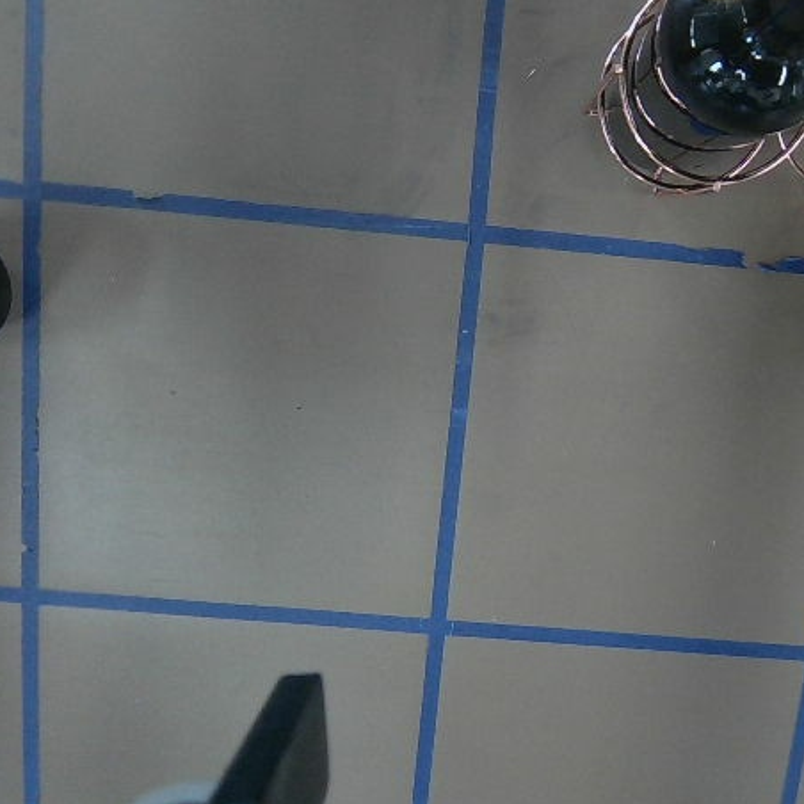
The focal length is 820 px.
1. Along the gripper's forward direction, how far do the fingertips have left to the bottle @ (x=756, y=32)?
12.9 cm
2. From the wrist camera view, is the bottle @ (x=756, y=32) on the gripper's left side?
No
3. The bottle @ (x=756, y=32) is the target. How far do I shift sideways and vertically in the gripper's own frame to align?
Right 7.0 cm; up 16.5 cm
